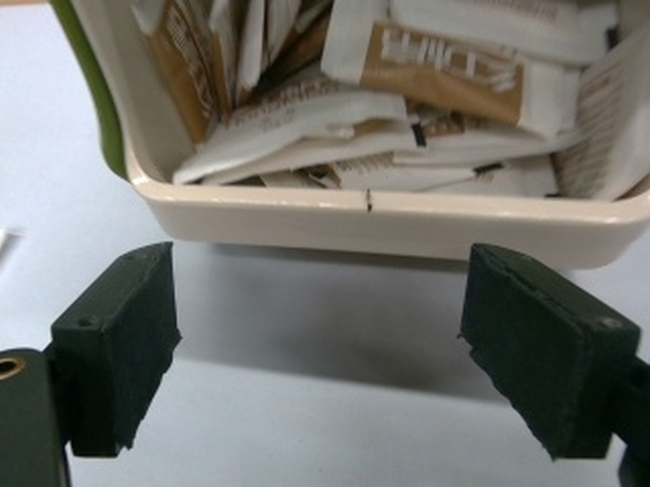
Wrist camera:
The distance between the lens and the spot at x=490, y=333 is 88 mm.
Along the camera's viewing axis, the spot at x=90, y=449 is 67 mm out.
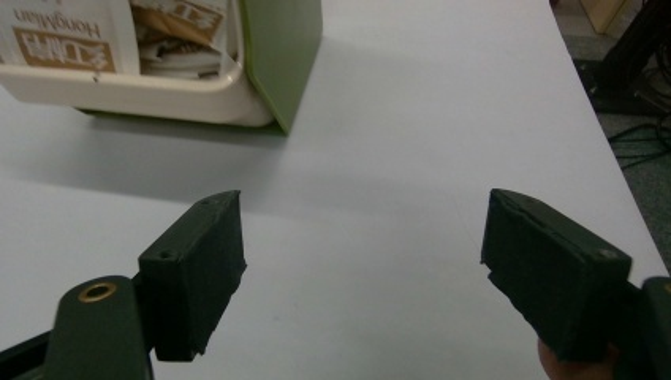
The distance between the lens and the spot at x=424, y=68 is 251 mm.
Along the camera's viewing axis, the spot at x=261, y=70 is 152 mm out.
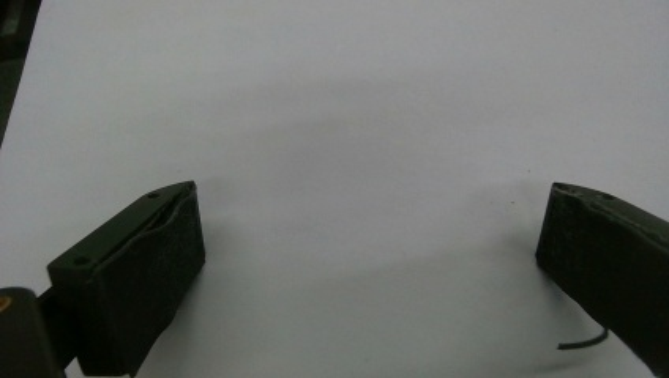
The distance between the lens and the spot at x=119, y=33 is 133 mm.
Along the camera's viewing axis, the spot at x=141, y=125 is 116 mm out.
